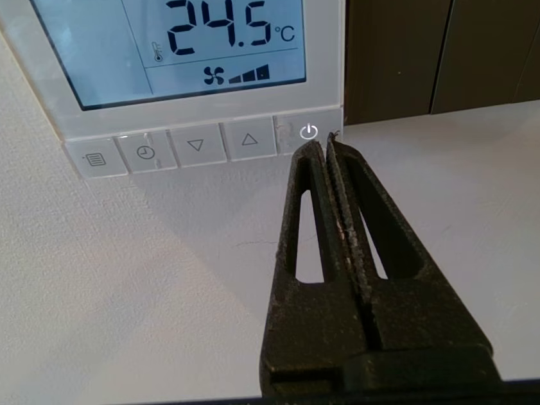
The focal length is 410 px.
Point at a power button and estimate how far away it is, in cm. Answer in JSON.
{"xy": [309, 131], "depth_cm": 12.6}
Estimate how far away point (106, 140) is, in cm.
12.4
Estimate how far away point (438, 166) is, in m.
0.162
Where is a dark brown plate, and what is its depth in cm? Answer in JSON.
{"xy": [465, 26], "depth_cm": 11.6}
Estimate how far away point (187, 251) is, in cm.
18.4
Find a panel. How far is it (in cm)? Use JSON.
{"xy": [49, 81], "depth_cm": 11.1}
